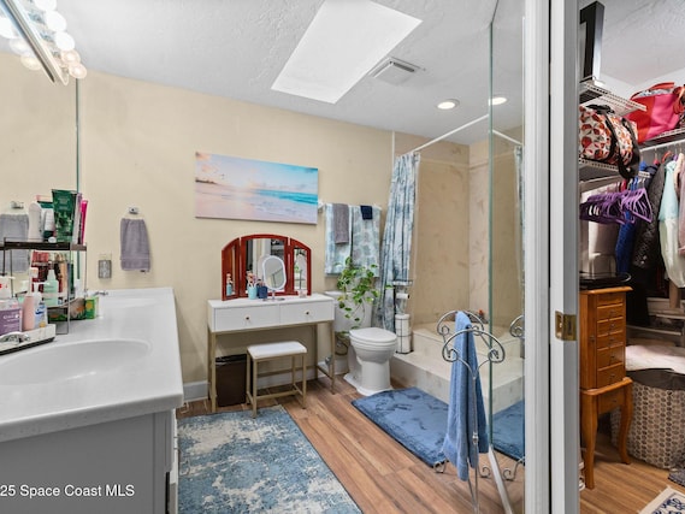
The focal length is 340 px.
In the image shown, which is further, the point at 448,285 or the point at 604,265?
the point at 448,285

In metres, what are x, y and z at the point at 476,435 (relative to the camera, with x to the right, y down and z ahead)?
(0.57, 0.76, 1.43)

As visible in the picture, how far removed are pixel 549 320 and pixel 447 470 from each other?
3.93 feet

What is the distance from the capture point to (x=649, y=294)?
6.82 feet

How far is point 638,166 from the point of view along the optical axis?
176cm

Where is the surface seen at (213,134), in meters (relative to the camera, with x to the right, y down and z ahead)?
(-1.03, -0.99, 2.80)

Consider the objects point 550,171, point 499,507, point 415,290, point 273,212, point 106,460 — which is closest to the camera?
point 106,460

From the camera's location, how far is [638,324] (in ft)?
7.00

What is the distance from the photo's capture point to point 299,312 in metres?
2.78

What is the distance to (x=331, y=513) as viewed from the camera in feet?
4.99

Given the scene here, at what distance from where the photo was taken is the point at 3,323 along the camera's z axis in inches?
42.7

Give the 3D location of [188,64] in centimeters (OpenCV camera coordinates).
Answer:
(-102, -129, 232)

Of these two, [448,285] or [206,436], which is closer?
[206,436]

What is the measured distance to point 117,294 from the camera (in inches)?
94.8

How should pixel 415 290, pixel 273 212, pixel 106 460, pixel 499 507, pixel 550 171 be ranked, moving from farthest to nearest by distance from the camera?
pixel 415 290 → pixel 273 212 → pixel 499 507 → pixel 550 171 → pixel 106 460

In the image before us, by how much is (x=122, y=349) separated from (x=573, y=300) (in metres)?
1.45

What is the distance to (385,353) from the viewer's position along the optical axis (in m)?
2.71

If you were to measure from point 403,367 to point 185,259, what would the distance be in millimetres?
2021

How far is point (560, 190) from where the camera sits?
98 cm

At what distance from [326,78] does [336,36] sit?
473 millimetres

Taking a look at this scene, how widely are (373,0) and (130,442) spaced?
1.99m

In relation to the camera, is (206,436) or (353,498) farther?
(206,436)

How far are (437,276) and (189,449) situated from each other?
274cm
